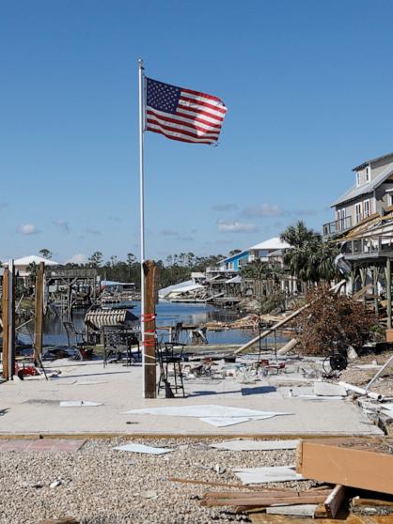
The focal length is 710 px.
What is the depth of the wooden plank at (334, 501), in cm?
591.4
